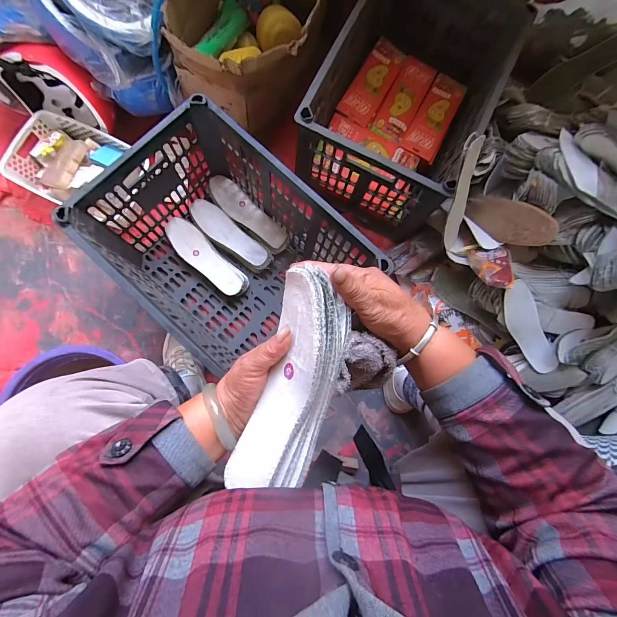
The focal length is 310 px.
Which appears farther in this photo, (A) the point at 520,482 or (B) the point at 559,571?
(A) the point at 520,482

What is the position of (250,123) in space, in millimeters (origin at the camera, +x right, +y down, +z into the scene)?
(-135, -432, 734)

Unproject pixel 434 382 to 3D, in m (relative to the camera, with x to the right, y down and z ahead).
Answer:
(0.118, 0.069, 0.295)

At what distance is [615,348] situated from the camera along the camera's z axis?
0.62 m

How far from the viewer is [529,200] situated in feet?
2.11

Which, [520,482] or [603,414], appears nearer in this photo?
[520,482]

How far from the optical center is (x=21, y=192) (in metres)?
0.81

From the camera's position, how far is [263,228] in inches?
30.69

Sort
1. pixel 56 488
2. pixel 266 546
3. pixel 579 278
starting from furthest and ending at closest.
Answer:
pixel 579 278 → pixel 56 488 → pixel 266 546

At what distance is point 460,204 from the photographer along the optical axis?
2.039 feet

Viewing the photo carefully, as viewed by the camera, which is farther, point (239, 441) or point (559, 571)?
point (239, 441)

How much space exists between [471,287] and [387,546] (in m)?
0.59

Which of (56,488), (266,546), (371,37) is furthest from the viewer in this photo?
(371,37)

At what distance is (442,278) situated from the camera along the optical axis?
734 mm

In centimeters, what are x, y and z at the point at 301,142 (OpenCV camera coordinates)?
(-1.4, -34.4, 65.2)

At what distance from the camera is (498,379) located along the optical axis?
284 millimetres

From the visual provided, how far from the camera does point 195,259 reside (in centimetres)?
75.9

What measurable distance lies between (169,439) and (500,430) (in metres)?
0.30

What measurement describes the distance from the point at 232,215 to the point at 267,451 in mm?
621

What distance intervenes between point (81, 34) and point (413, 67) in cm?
78.0

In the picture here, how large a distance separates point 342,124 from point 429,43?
1.052 feet

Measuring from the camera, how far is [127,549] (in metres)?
0.23

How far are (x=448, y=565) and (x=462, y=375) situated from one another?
14.1 centimetres
